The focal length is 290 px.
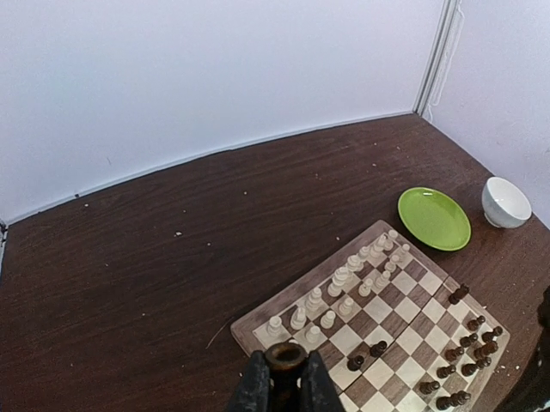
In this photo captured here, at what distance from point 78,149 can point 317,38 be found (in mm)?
529

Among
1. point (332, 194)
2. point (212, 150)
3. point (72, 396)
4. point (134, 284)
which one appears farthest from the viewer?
point (212, 150)

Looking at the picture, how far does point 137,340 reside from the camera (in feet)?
1.040

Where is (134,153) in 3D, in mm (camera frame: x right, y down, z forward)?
(-296, -121, 518)

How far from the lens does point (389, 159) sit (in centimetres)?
61.2

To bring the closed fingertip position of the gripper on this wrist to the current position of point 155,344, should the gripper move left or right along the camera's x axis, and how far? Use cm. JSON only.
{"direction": "left", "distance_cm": 16.1}

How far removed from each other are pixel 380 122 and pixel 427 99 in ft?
0.793

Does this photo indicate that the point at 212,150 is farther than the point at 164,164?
Yes

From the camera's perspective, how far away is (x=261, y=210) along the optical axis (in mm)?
482

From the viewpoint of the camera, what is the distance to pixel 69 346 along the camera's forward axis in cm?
29.3

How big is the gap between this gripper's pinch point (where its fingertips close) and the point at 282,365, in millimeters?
15

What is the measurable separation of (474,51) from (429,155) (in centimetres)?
35.6

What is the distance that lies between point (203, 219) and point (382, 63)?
0.590m

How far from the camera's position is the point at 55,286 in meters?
0.348

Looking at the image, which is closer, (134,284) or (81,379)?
(81,379)

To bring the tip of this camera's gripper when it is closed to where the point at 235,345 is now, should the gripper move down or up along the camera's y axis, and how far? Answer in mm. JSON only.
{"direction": "down", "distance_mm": 109}

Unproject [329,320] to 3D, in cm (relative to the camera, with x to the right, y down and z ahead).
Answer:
(5.4, 12.3, 31.6)

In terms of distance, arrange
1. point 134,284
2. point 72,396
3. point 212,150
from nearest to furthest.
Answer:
point 72,396
point 134,284
point 212,150

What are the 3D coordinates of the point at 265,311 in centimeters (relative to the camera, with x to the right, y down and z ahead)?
(-2.1, 11.8, 33.8)

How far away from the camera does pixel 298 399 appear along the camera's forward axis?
6.6cm

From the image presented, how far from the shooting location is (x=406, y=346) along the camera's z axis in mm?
310

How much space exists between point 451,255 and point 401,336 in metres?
0.204

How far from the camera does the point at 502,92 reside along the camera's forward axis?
1.865 ft

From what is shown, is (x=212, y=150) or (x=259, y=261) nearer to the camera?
(x=259, y=261)

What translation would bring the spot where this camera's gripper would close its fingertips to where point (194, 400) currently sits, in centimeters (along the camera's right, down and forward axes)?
(-10.3, 16.2, 18.4)

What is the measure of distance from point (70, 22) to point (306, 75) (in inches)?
18.89

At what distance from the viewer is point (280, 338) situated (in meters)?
0.315
